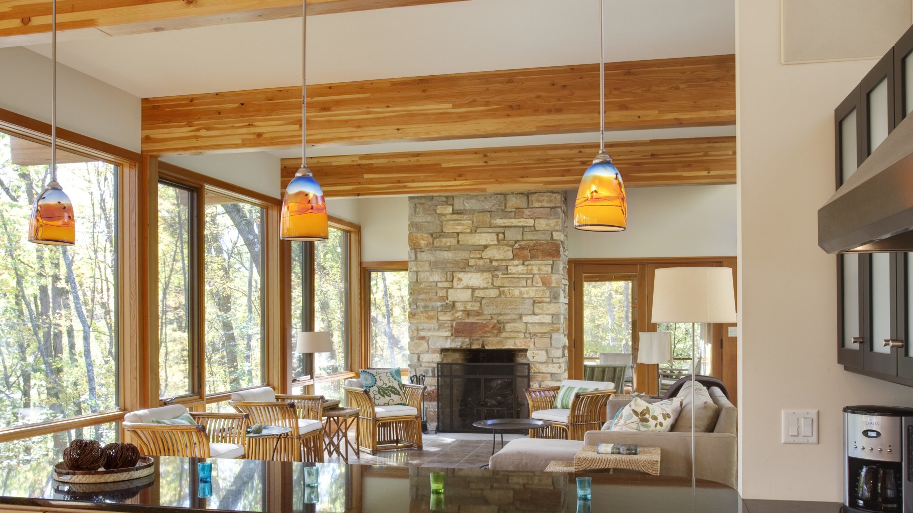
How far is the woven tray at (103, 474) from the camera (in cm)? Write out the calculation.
Edge pixels: (52, 475), (154, 468)
Real span ≈ 37.6 cm
Apparent span = √((154 − 52)² + (475 − 468)²) = 102 px
Focal length ≈ 750 px
Depth = focal length × real span / apparent span = 750 × 37.6 / 102 = 276.5 cm
